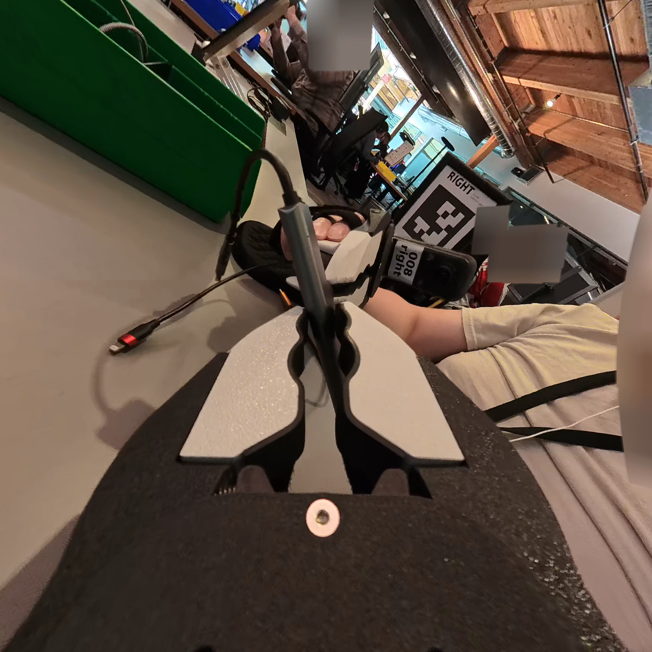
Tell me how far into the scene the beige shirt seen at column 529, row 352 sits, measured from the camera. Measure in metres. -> 0.370
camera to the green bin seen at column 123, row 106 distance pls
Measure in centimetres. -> 25.6
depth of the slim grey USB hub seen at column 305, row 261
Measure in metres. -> 0.112
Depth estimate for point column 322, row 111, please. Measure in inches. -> 73.0
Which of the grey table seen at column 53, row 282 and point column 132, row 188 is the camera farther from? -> point column 132, row 188
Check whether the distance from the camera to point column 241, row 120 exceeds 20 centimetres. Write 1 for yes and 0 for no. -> 1
